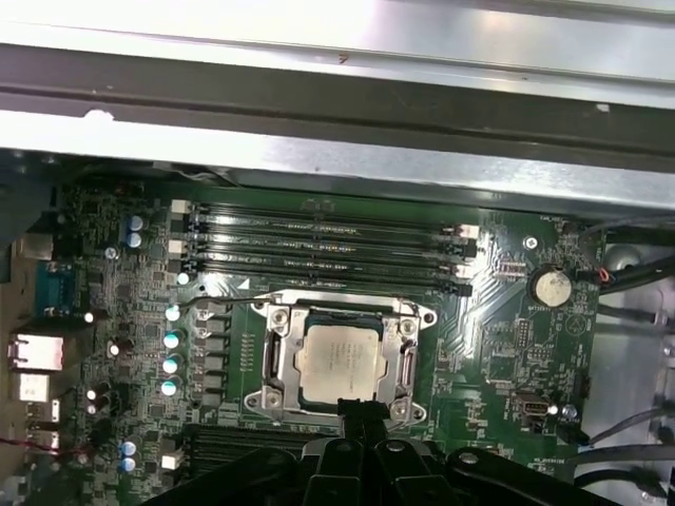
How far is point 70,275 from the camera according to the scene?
229mm

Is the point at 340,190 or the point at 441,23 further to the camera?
the point at 441,23

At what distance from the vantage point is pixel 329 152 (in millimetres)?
80

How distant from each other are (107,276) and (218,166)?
18.6 cm

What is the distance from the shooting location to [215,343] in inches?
8.97

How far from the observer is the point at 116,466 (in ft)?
0.78

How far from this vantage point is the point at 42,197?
0.591 feet

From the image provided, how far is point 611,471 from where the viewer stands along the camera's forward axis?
25.1cm

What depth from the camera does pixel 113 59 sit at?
0.08m

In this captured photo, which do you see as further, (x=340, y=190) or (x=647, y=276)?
(x=647, y=276)

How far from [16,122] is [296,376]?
18.1cm

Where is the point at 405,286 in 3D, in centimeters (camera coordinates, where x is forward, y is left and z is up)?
(23.3, -3.8, -1.6)

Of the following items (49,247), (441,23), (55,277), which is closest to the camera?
(49,247)

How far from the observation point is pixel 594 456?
21.3 cm

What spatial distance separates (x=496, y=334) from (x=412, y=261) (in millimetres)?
65

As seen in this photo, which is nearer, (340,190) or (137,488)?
(340,190)

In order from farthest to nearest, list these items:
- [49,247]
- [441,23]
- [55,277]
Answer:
[441,23], [55,277], [49,247]

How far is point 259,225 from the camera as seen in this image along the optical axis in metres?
0.23

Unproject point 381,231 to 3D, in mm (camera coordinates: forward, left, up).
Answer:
(230, -24, 15)

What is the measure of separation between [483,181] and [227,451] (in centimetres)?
21.9

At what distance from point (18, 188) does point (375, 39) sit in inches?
7.97

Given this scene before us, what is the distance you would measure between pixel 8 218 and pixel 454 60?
0.801ft

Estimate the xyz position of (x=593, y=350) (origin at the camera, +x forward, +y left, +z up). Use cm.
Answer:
(25.5, -15.8, -5.7)
